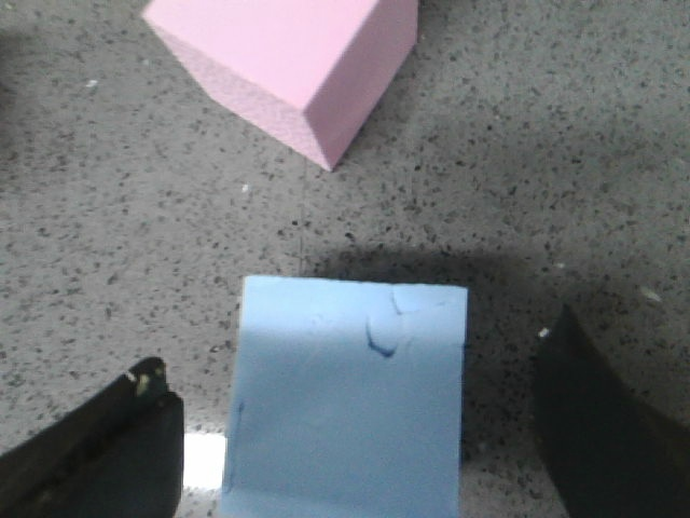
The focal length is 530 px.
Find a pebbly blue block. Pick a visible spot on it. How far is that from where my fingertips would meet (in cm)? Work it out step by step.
Where the fingertips would meet: pixel (355, 392), depth ≈ 11.7 cm
Pebbly blue block: pixel (343, 426), depth ≈ 13.3 cm
Ahead = object depth - fingertip depth = 13.3 - 11.7 = 1.6 cm
Right of the fingertips ≈ -0.3 cm
Down from the fingertips ≈ 1.3 cm
Total distance = √(ahead² + right² + down²) = √(1.6² + (-0.3)² + 1.3²) = 2.1 cm
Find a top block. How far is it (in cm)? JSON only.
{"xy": [300, 67], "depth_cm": 15.1}
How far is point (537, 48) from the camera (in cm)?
20.5
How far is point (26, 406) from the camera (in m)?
0.208
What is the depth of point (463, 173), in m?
0.200
